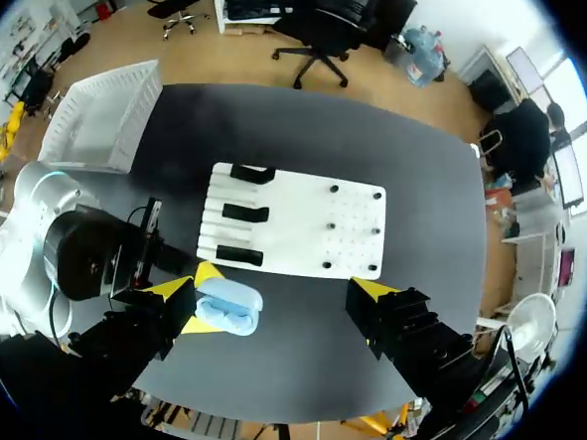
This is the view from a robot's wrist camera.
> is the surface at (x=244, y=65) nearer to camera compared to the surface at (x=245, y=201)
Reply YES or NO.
NO
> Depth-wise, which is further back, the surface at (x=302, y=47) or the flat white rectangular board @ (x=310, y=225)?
That's the surface at (x=302, y=47).
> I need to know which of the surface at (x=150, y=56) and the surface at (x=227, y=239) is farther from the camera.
The surface at (x=150, y=56) is further away.
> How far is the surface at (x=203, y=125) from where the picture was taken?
It's roughly 335 millimetres from the lens.
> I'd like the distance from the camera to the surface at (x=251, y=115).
It's 348 millimetres away.
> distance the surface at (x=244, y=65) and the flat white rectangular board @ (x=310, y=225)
Close to 1491 millimetres.
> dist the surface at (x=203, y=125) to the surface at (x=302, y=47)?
1590 millimetres or so.
